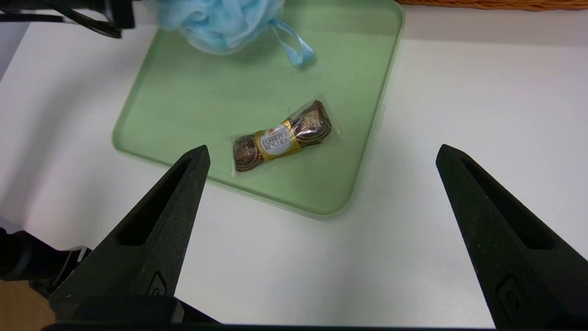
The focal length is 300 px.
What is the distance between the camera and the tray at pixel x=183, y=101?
Its depth is about 43.3 centimetres.

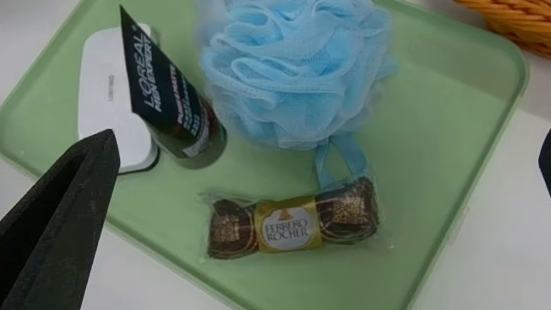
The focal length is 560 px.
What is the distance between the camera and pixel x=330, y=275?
Its depth is about 38.2 centimetres.

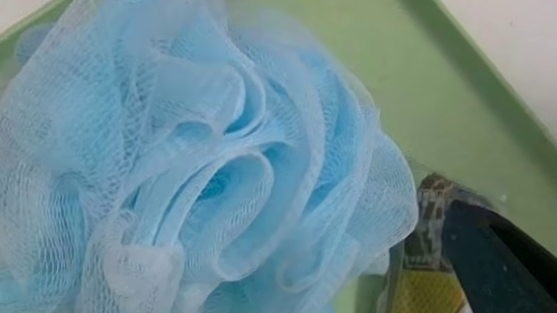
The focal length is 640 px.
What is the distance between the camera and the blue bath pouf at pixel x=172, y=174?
Its depth is about 14.4 centimetres.

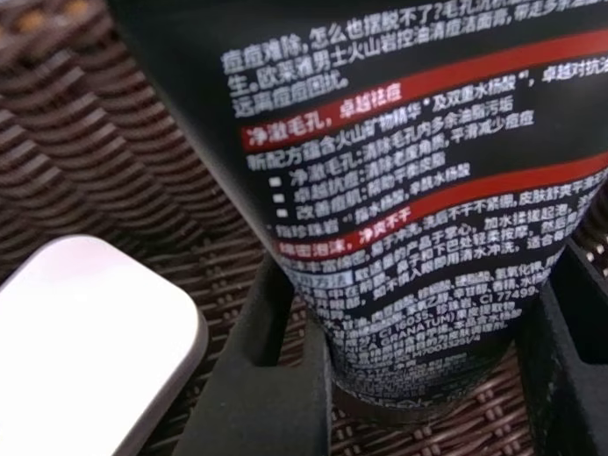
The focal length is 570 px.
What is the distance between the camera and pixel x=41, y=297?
Its depth is about 16.8 centimetres.

